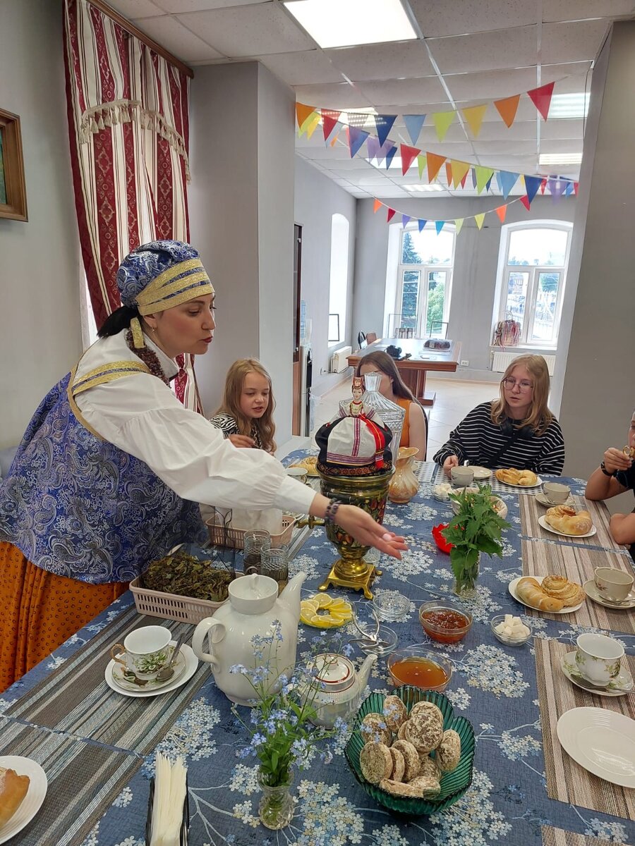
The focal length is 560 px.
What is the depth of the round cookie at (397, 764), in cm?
78.2
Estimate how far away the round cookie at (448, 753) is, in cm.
80.5
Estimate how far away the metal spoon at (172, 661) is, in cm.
101.9
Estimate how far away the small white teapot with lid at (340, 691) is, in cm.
93.2
